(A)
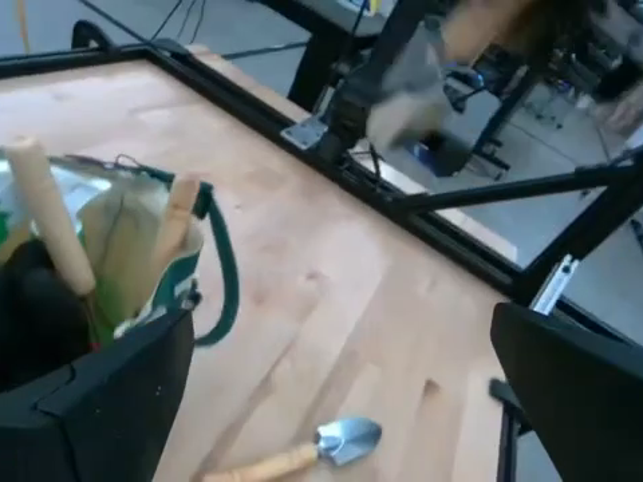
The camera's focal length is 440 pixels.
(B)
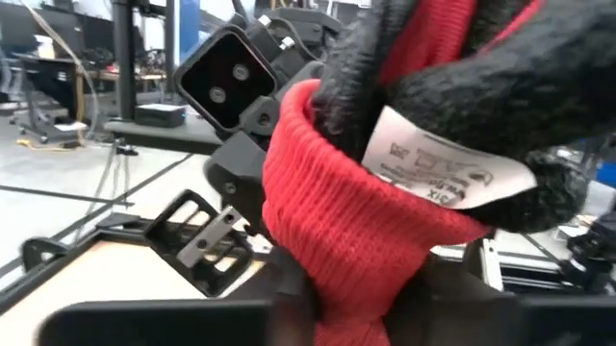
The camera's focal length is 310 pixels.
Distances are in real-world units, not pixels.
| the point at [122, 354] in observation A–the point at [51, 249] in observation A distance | 180 mm |
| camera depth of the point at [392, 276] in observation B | 70 mm |
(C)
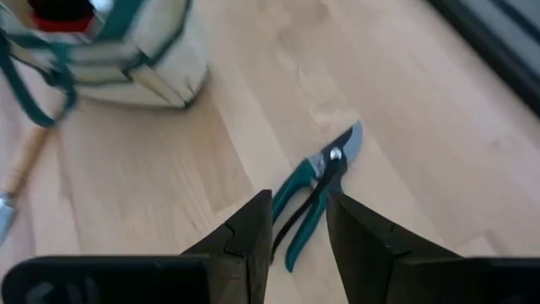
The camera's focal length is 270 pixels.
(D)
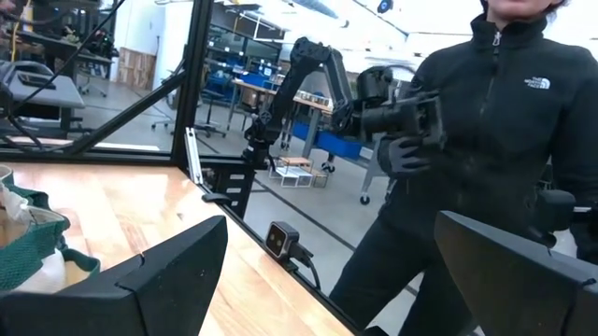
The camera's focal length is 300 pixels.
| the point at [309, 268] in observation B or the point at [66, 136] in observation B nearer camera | the point at [309, 268] in observation B |
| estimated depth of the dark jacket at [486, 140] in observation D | 563 mm |
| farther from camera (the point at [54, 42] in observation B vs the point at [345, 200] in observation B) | the point at [54, 42] in observation B |
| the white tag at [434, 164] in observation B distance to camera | 66 mm |
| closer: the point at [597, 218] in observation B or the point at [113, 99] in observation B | the point at [597, 218] in observation B |
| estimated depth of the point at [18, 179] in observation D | 497 mm |
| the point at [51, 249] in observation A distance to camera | 220 mm |
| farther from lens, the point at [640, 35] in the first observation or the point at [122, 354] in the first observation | the point at [640, 35] in the first observation |
